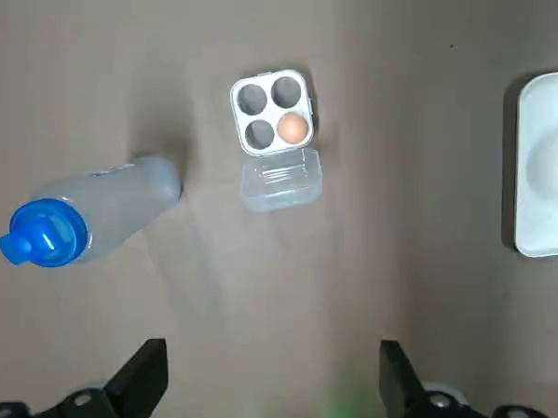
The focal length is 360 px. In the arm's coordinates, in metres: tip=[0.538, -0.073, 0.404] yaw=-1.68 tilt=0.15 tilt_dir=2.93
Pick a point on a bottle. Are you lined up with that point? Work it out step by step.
Bottle: at (81, 216)
Going straight down, the gripper lands at: (295, 206)
Error right in the image: about -0.195 m
Error up in the image: about 0.013 m, ignoring height (the point only appears below the landing spot because of the viewpoint)
Image right, in the arm's axes = (cos(yaw), sin(yaw)) = (cos(-1.68), sin(-1.68)) = (-0.109, -0.994)
Image up, in the arm's axes = (-sin(yaw), cos(yaw)) = (0.994, -0.109)
Move = error right * image right + error up * image up = -0.195 * (-0.109, -0.994) + 0.013 * (0.994, -0.109) = (0.034, 0.192) m
Goal = tip + move = (0.538, -0.073) + (0.034, 0.192) = (0.572, 0.119) m
Length of the move = sqrt(0.034^2 + 0.192^2) = 0.195 m
Lined up (within 0.02 m)? 0.195 >= 0.02, so no
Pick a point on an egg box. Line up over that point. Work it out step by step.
Egg box: at (265, 97)
Going straight down, the gripper lands at: (295, 206)
Error right in the image: about -0.043 m
Error up in the image: about 0.130 m
Image right, in the arm's axes = (cos(yaw), sin(yaw)) = (cos(-1.68), sin(-1.68)) = (-0.109, -0.994)
Image up, in the arm's axes = (-sin(yaw), cos(yaw)) = (0.994, -0.109)
Move = error right * image right + error up * image up = -0.043 * (-0.109, -0.994) + 0.130 * (0.994, -0.109) = (0.134, 0.029) m
Goal = tip + move = (0.538, -0.073) + (0.134, 0.029) = (0.672, -0.044) m
Length of the move = sqrt(0.134^2 + 0.029^2) = 0.137 m
Lined up already (within 0.02 m)? 0.137 >= 0.02, so no
